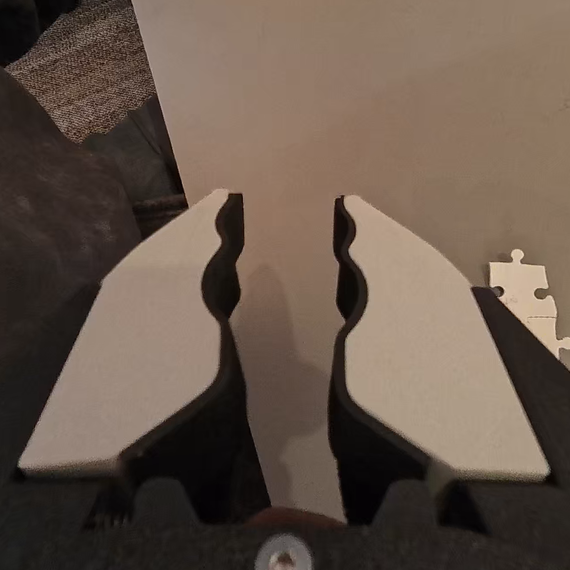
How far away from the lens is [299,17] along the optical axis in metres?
0.298

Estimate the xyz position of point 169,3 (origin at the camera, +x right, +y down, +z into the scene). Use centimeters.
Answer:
(-8.4, -20.5, 32.4)

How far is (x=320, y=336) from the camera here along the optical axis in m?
0.255

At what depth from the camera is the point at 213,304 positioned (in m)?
0.095

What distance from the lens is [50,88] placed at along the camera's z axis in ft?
3.986

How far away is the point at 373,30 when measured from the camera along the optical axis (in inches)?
11.19

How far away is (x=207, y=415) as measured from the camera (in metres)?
0.072

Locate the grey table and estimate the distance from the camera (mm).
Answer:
(459,102), 263 mm

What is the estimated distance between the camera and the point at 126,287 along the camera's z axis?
0.302ft

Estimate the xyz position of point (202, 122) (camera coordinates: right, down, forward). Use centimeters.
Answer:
(-5.4, -10.7, 29.8)

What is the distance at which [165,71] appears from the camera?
12.32 inches
